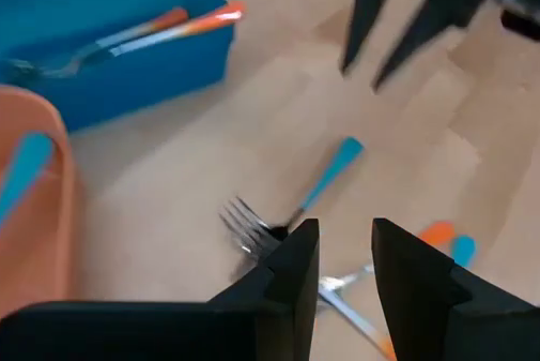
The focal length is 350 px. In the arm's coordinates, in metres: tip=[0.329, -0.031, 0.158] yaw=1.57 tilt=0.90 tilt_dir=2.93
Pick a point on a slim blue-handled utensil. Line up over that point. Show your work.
Slim blue-handled utensil: pixel (34, 151)
Going straight down, the gripper lands at: (267, 310)
Error right in the image: about -0.161 m
Error up in the image: about 0.081 m
Image right, in the arm's axes = (cos(yaw), sin(yaw)) = (cos(1.57), sin(1.57)) = (0.001, 1.000)
Image up, in the arm's axes = (-sin(yaw), cos(yaw)) = (-1.000, 0.001)
Move = error right * image right + error up * image up = -0.161 * (0.001, 1.000) + 0.081 * (-1.000, 0.001) = (-0.081, -0.161) m
Target = tip + move = (0.329, -0.031) + (-0.081, -0.161) = (0.248, -0.192) m
Length of the move = sqrt((-0.081)^2 + (-0.161)^2) = 0.180 m
Lined up to begin with (within 0.02 m)? 0.180 >= 0.02, so no
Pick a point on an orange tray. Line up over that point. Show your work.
Orange tray: pixel (20, 275)
Going straight down, the gripper lands at: (267, 310)
Error right in the image: about -0.162 m
Error up in the image: about 0.014 m
Image right, in the arm's axes = (cos(yaw), sin(yaw)) = (cos(1.57), sin(1.57)) = (0.001, 1.000)
Image up, in the arm's axes = (-sin(yaw), cos(yaw)) = (-1.000, 0.001)
Move = error right * image right + error up * image up = -0.162 * (0.001, 1.000) + 0.014 * (-1.000, 0.001) = (-0.014, -0.162) m
Target = tip + move = (0.329, -0.031) + (-0.014, -0.162) = (0.315, -0.193) m
Length of the move = sqrt((-0.014)^2 + (-0.162)^2) = 0.163 m
Lined up to begin with (within 0.02 m)? 0.163 >= 0.02, so no
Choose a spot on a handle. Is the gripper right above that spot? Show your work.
Handle: pixel (350, 148)
Going straight down, the gripper lands at: (267, 310)
Error right in the image: about 0.068 m
Error up in the image: about 0.146 m
Image right, in the arm's axes = (cos(yaw), sin(yaw)) = (cos(1.57), sin(1.57)) = (0.001, 1.000)
Image up, in the arm's axes = (-sin(yaw), cos(yaw)) = (-1.000, 0.001)
Move = error right * image right + error up * image up = 0.068 * (0.001, 1.000) + 0.146 * (-1.000, 0.001) = (-0.146, 0.068) m
Target = tip + move = (0.329, -0.031) + (-0.146, 0.068) = (0.183, 0.037) m
Length of the move = sqrt((-0.146)^2 + 0.068^2) = 0.161 m
Lined up (within 0.02 m)? 0.161 >= 0.02, so no
